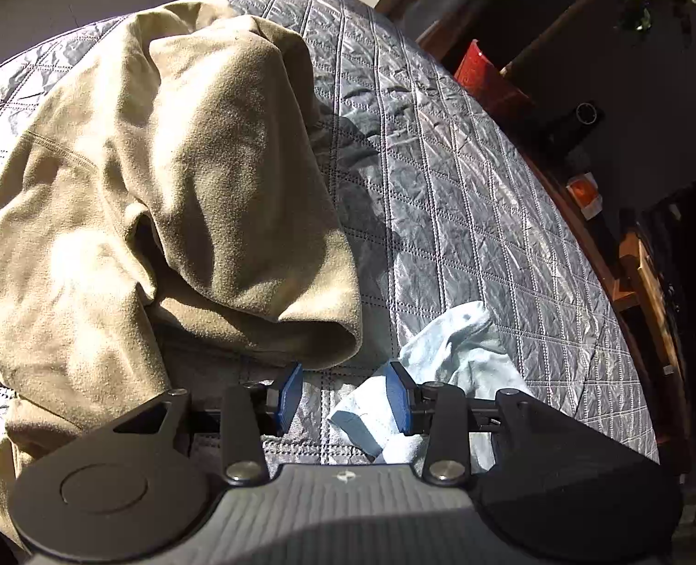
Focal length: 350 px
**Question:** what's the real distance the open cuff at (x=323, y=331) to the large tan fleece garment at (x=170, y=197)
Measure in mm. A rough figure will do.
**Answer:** 106 mm

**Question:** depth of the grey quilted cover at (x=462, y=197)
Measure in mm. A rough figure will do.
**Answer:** The camera is 331 mm from the grey quilted cover at (x=462, y=197).

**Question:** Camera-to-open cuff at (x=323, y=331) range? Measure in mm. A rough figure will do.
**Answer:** Roughly 187 mm from the viewpoint.

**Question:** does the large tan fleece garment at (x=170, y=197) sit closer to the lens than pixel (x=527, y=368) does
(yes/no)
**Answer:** Yes.

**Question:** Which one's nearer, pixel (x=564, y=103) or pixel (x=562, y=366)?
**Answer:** Pixel (x=562, y=366) is closer.

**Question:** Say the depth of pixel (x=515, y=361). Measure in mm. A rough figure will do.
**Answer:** It's about 286 mm away.

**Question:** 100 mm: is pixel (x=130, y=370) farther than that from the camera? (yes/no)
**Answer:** Yes.

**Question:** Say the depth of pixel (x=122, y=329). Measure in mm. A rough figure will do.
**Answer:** Close to 129 mm.

